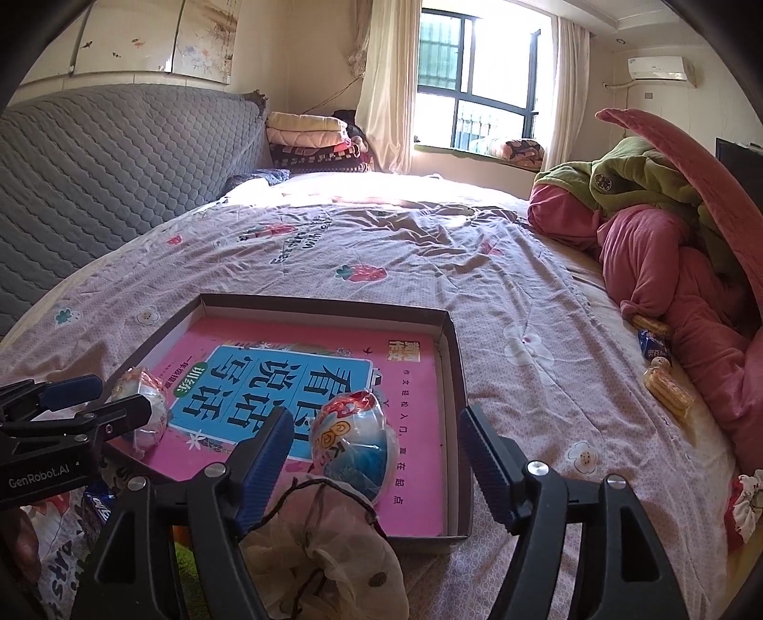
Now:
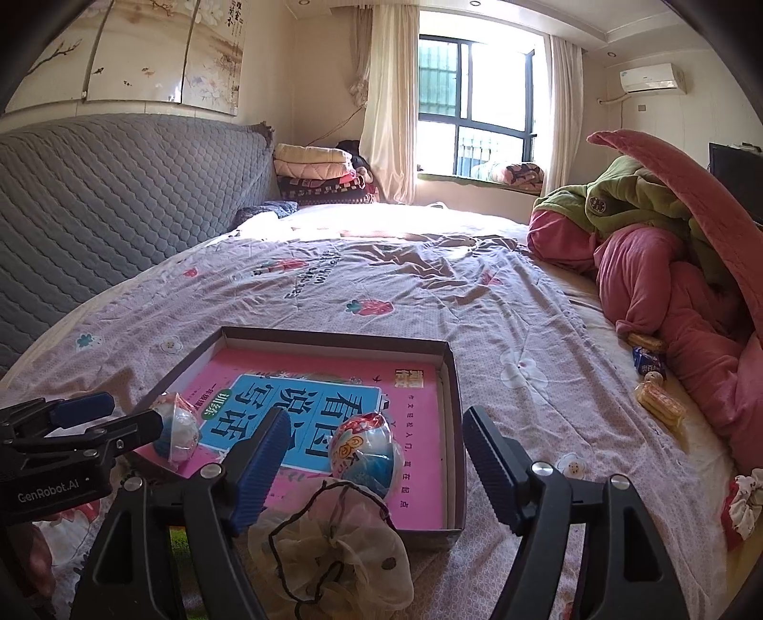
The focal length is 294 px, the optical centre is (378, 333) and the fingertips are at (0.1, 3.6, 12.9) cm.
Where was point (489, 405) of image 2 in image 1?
[493, 384]
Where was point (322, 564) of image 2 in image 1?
[299, 574]
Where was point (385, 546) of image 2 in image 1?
[373, 556]
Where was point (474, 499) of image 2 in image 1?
[478, 494]
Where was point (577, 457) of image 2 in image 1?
[588, 445]
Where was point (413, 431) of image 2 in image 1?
[409, 412]
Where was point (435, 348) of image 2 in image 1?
[433, 318]
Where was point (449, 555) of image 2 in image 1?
[450, 559]
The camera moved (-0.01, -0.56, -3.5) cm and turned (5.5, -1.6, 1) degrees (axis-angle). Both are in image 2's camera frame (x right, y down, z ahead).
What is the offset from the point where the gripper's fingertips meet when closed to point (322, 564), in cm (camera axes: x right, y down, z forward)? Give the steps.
Same point in image 1: (299, 574)
Lens distortion: too large to triangulate
Depth by eye ≈ 11.7 cm
Right of the camera ≈ -3.0 cm
Down from the camera ≈ 12.2 cm
Offset = (right, down, depth) - fingertips = (-3.0, 12.2, 11.7) - (0.1, 3.6, 12.9) = (-3.1, 8.6, -1.2) cm
Between the fingers? no
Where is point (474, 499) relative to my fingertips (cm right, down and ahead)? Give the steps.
Same point in image 1: (478, 494)
Lens distortion: too large to triangulate
Depth by eye ≈ 18.6 cm
Right of the camera ≈ 7.2 cm
Down from the camera ≈ 12.4 cm
Offset = (right, down, depth) - fingertips = (7.2, 12.4, 18.6) - (0.1, 3.6, 12.9) = (7.1, 8.8, 5.7) cm
Between the fingers? no
